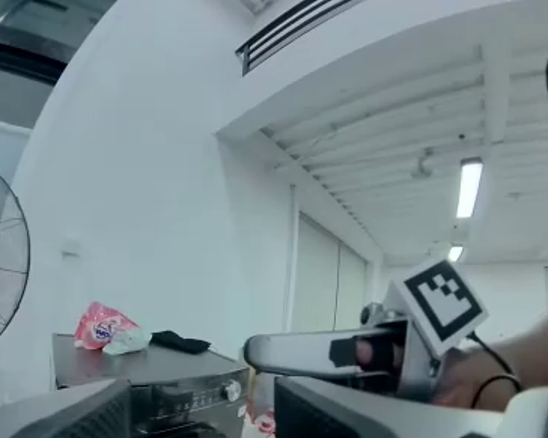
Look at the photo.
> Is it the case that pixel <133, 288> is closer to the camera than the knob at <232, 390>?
no
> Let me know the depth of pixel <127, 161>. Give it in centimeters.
I'd say 119.6 centimeters.
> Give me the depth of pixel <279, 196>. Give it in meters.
2.530 meters or so.
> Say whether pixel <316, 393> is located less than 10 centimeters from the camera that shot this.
yes
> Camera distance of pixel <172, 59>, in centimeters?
The camera is 165.7 centimeters from pixel <172, 59>.
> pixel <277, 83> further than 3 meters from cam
no
